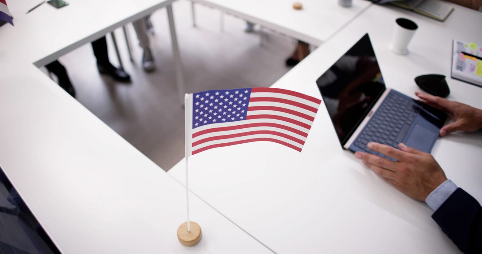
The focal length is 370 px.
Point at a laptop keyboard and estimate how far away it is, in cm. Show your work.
Position in the image: (388, 123)
Opposite edges: (363, 149), (411, 99)
Span in pixels = sqrt((411 - 363)^2 + (149 - 99)^2) = 69 px
Physical span ≈ 19.5 cm
Distance from the camera = focal length * physical span / span in pixels = 370 * 19.5 / 69 = 104.6 cm
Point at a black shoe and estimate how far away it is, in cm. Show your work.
Position in the image: (113, 72)
Opposite edges: (96, 65), (130, 79)
Span in pixels = sqrt((130 - 96)^2 + (79 - 65)^2) = 37 px
Physical span ≈ 20.5 cm
Distance from the camera = focal length * physical span / span in pixels = 370 * 20.5 / 37 = 205.0 cm
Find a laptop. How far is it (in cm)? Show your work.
Position in the image: (374, 106)
Opposite edges: (328, 70), (430, 148)
Span in pixels = sqrt((430 - 328)^2 + (148 - 70)^2) = 128 px
Physical span ≈ 35.6 cm
Distance from the camera = focal length * physical span / span in pixels = 370 * 35.6 / 128 = 102.9 cm
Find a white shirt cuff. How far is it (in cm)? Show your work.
Position in the image: (440, 195)
Opposite edges: (428, 206), (453, 183)
Span in pixels = sqrt((453 - 428)^2 + (206 - 183)^2) = 34 px
Physical span ≈ 7.6 cm
Distance from the camera = focal length * physical span / span in pixels = 370 * 7.6 / 34 = 82.7 cm
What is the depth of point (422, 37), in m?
1.376
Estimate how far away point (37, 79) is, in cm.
107.4
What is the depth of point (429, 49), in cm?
131.4
